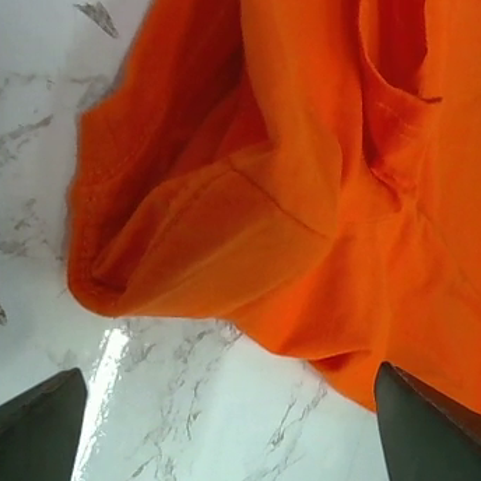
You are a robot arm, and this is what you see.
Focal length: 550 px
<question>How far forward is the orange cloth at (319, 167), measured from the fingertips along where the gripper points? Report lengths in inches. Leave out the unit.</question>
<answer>2</answer>
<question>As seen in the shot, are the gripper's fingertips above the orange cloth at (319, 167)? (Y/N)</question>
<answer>N.</answer>
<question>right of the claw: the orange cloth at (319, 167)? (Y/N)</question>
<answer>Y.</answer>
